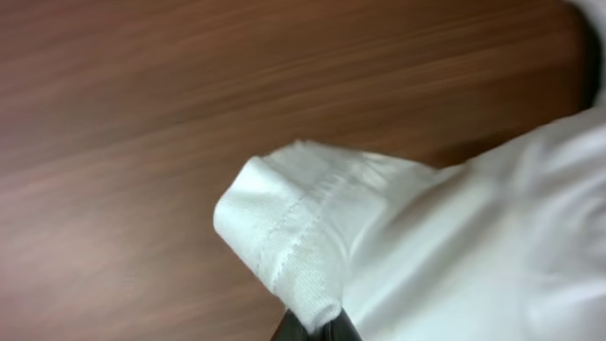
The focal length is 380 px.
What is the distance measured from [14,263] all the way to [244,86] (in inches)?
9.21

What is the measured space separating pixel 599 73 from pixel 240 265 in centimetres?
32.3

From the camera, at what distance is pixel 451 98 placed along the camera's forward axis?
0.969 ft

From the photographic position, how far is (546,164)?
0.267m

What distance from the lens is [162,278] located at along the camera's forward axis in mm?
301

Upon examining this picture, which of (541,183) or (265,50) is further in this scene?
(265,50)

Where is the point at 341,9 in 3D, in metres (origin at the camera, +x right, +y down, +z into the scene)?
(0.031, -0.130, 0.309)

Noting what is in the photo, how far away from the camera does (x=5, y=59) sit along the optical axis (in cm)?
32.8

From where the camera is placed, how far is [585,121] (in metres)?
0.267

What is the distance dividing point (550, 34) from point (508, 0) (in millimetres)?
43

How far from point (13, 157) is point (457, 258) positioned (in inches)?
14.21

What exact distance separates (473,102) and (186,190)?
0.783ft

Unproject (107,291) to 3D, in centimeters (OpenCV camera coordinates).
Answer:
(-15.5, 9.6, 30.3)

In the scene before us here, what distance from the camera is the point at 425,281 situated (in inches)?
10.56

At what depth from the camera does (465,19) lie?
30.0 centimetres

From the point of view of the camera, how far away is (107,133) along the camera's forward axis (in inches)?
12.40

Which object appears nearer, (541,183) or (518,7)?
(541,183)

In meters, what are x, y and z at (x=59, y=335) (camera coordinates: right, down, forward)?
(-0.193, 0.131, 0.303)

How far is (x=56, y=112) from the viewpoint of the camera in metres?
0.320

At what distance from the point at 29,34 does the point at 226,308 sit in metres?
0.280
